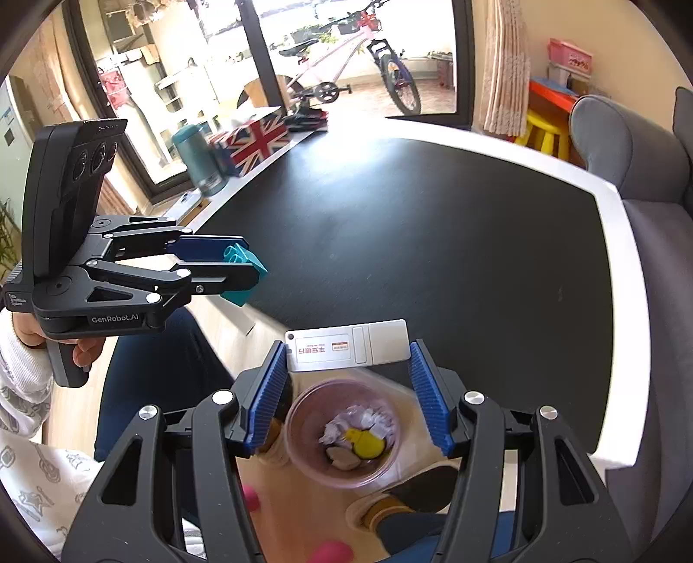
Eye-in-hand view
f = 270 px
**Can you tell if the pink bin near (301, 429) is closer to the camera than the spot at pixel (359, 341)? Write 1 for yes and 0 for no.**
0

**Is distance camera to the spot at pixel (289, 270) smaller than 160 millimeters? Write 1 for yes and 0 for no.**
0

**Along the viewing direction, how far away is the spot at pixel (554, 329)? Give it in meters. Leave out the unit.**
0.213

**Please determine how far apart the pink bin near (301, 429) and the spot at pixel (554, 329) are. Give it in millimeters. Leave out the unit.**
476

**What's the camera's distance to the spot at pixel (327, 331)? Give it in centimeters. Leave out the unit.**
12.1

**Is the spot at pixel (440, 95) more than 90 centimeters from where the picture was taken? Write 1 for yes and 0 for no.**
1

